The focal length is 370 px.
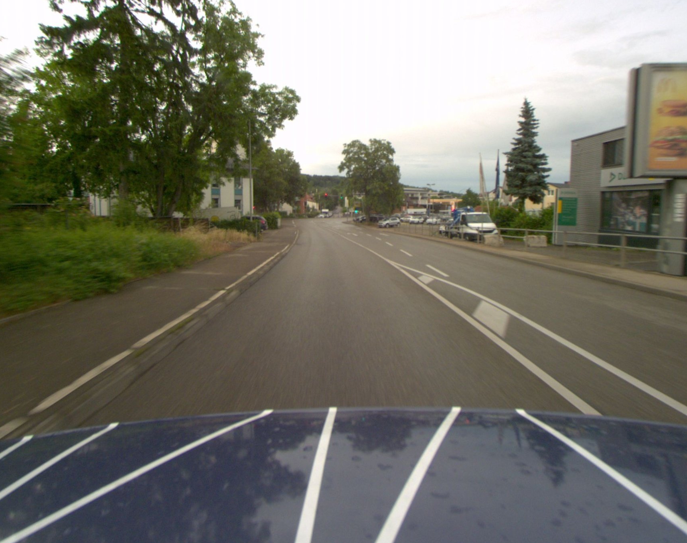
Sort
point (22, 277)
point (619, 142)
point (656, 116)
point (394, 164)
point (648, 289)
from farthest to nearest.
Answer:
point (394, 164) → point (619, 142) → point (656, 116) → point (648, 289) → point (22, 277)

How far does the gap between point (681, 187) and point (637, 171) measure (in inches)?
42.6

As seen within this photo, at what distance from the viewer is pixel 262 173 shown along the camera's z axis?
54.7 meters

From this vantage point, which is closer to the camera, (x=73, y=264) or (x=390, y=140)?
(x=73, y=264)

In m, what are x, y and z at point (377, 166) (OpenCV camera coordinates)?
(6.24, -19.03, 64.39)

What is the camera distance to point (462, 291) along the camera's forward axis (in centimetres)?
828

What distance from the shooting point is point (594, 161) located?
2227cm

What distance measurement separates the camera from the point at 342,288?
8.87m

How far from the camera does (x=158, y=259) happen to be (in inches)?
369

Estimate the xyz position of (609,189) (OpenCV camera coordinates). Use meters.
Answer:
(15.45, -4.83, 21.23)

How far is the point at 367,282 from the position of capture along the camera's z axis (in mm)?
9579

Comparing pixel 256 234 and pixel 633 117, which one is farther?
pixel 256 234

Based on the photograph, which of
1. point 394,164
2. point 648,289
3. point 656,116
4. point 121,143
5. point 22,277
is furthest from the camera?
point 394,164

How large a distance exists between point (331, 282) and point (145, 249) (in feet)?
16.1

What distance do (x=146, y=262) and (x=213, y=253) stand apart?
4903 millimetres

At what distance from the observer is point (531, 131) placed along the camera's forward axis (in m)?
30.4

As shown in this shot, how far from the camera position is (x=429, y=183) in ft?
240

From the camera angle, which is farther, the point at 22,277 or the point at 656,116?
the point at 656,116

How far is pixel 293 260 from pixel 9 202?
10276mm

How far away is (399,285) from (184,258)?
21.4 ft

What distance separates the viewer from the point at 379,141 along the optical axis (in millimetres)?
64048

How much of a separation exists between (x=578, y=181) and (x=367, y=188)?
1654 inches

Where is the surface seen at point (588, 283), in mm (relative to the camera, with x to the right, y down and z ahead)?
(5882, 258, 9062)
